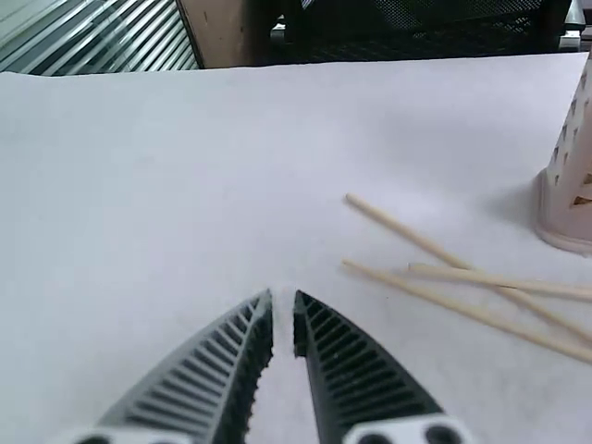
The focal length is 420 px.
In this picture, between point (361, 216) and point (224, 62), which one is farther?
point (224, 62)

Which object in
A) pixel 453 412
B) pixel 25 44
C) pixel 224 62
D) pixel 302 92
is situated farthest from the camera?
pixel 224 62

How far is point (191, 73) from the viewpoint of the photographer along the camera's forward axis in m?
0.455

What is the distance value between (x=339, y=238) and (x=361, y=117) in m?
0.138

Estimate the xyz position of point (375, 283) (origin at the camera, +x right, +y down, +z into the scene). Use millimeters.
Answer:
(45, 35, 238)

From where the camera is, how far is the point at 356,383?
0.093m

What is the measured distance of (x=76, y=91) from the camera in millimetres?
460

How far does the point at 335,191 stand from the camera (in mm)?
295

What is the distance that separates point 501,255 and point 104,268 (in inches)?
9.59

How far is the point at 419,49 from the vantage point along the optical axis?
698 mm

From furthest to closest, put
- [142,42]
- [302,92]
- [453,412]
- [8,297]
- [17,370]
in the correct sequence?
[142,42]
[302,92]
[8,297]
[17,370]
[453,412]

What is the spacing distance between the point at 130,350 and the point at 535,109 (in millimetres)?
338

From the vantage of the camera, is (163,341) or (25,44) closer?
(163,341)

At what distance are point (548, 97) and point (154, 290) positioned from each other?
33.8 cm

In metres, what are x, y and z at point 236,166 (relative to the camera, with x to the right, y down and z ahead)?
(-0.048, -0.044, 0.328)

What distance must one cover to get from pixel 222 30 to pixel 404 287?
1.057 metres

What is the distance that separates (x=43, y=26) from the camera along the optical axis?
0.629m

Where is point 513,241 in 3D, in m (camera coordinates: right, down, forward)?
(0.128, 0.011, 0.248)

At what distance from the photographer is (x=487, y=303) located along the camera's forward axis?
22.2 cm

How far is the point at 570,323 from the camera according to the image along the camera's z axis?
211 mm

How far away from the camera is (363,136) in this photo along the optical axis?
33.6 centimetres

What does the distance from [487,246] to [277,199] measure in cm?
13.9
